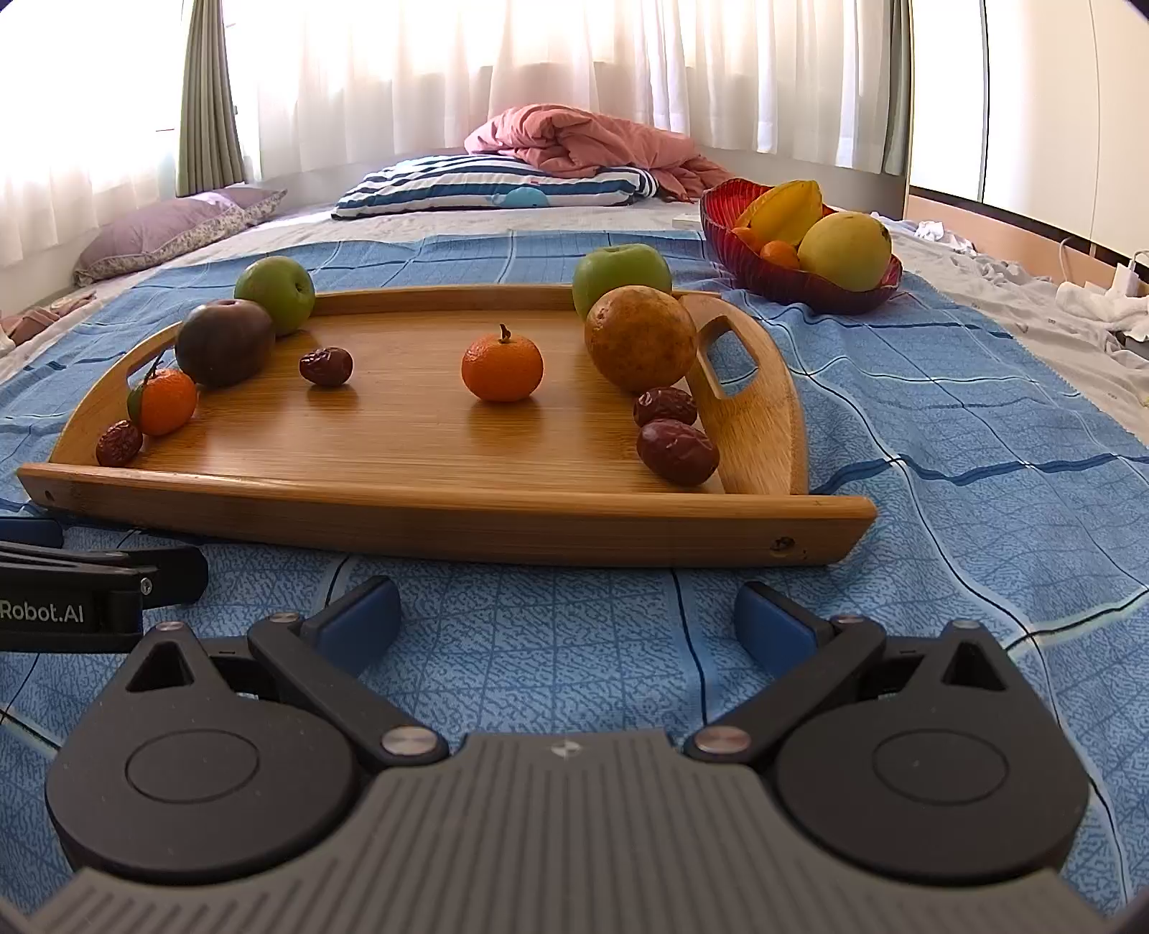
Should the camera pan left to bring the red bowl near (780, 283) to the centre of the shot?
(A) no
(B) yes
A
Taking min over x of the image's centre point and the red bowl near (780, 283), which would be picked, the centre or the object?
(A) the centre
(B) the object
A
